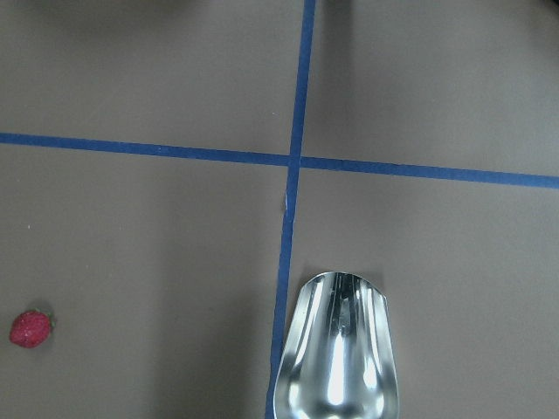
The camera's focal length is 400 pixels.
Prompt: If I drew a straight line from the metal scoop at (336, 350) to the spot at pixel (514, 79), how long would it be?
[A] 28 cm
[B] 14 cm
Response: [A] 28 cm

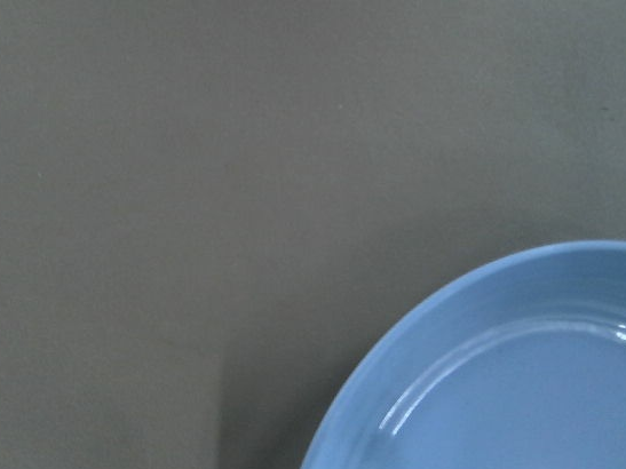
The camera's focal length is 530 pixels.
Prompt: If I drew a straight line from the light-blue plate at (523, 422) to the spot at pixel (552, 199), how long would it be?
[A] 14 cm
[B] 4 cm
[C] 8 cm
Response: [C] 8 cm

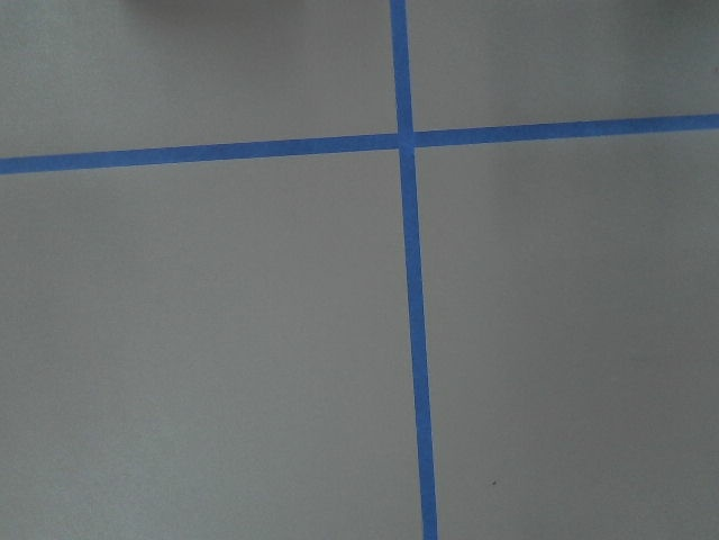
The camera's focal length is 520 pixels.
Prompt: If I drew a straight line from the tape cross at (404, 140) to the spot at pixel (69, 68), how long would it be?
[A] 15 cm
[B] 21 cm
[C] 11 cm
Response: [B] 21 cm

